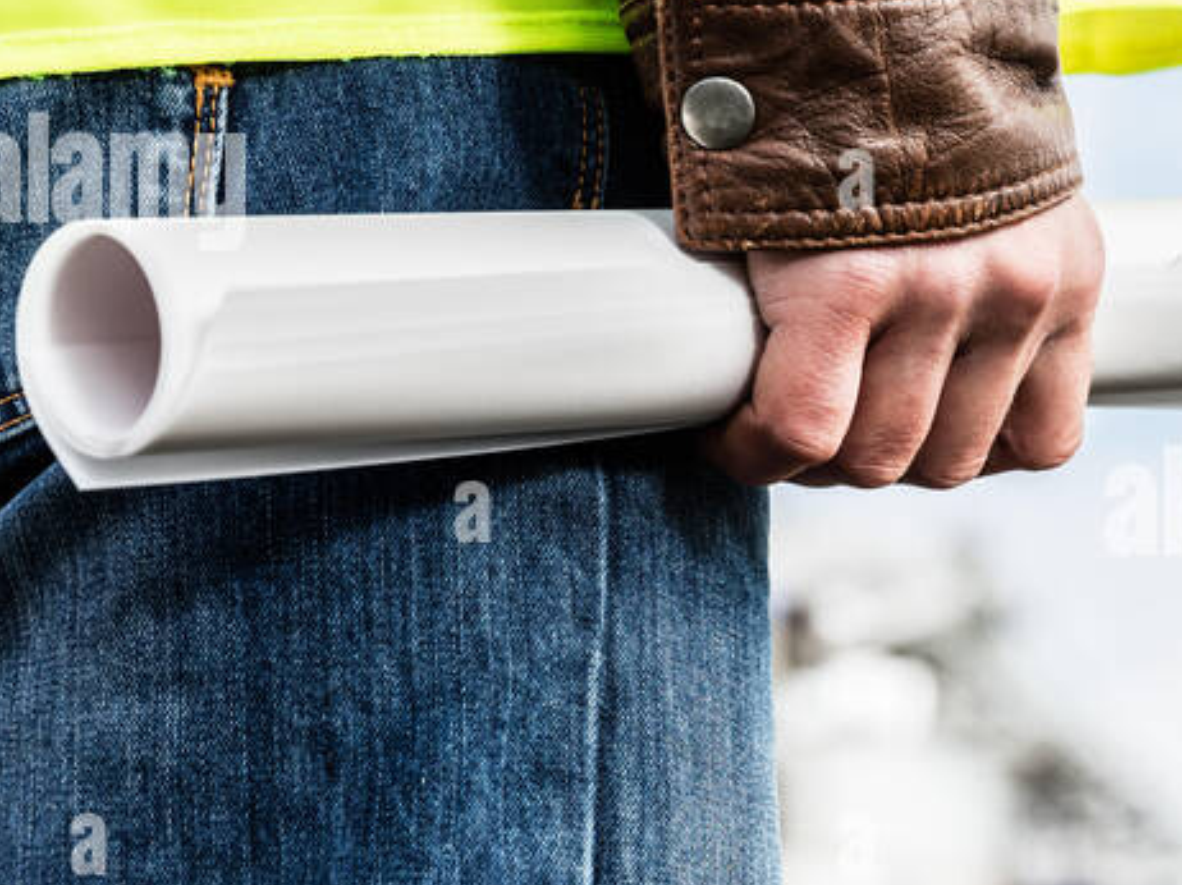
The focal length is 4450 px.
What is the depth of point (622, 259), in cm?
128.8
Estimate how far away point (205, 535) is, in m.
1.28
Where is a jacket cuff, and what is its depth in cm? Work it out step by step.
Location: (858, 98)
Endpoints: (658, 108), (1057, 88)
Size in pixels = √((1057 − 658)² + (108 − 88)²) = 400 px
Real size ≈ 11.6 cm
Distance from the camera = focal length × real size / size in pixels = 4450 × 11.6 / 400 = 129.1 cm
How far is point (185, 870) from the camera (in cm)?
126.2
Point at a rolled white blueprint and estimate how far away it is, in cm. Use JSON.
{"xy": [686, 328], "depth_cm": 129.5}
